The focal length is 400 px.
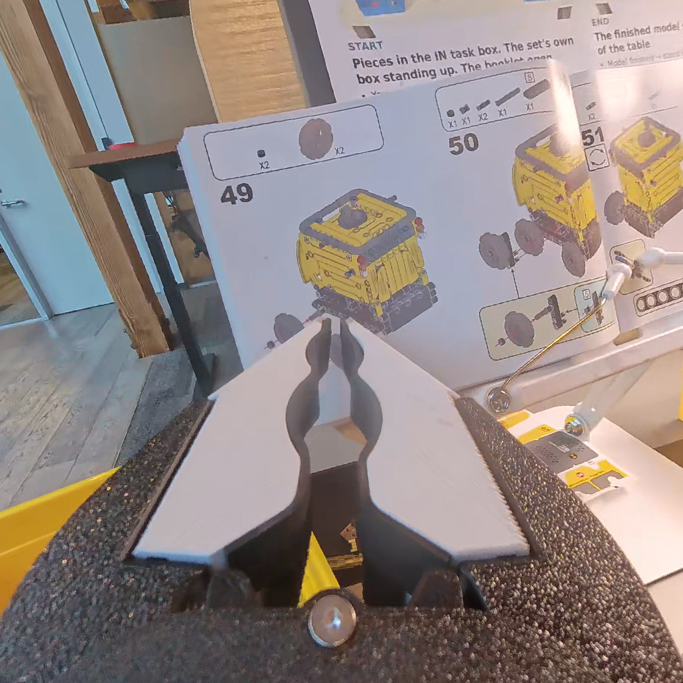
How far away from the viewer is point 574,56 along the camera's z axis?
20.8 cm

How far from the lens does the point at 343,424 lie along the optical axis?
0.508ft

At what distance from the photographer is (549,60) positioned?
182 mm

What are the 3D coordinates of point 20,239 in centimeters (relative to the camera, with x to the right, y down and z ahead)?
(-248.7, -77.5, 320.5)

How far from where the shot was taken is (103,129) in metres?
3.054

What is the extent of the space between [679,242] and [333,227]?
0.610 ft

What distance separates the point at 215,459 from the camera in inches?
3.10

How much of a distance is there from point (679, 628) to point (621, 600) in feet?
0.852

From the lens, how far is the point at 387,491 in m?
0.072

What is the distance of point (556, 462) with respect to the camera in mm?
327

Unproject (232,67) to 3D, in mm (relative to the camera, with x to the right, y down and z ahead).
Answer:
(-44, -109, 170)

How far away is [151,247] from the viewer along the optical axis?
1695 millimetres

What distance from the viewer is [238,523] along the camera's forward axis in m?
0.066

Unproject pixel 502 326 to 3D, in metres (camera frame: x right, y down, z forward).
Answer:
(0.068, -0.005, 0.172)
